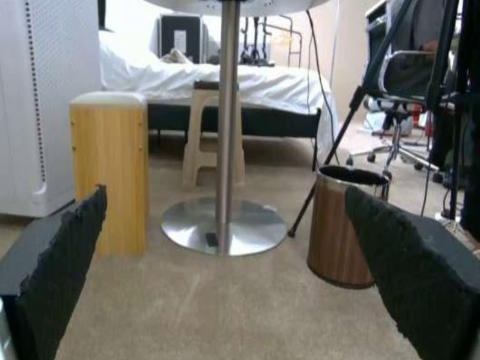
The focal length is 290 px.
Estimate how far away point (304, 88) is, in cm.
223.9
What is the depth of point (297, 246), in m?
1.16
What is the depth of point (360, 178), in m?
1.00
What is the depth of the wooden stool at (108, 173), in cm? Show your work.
True size ≈ 24.2 cm
Edge pixels: (74, 174), (147, 172)
Size in pixels = √((147 − 74)² + (174 − 172)²) = 73 px
Depth = focal length × true size ÷ size in pixels = 290 × 24.2 ÷ 73 = 96.1 cm
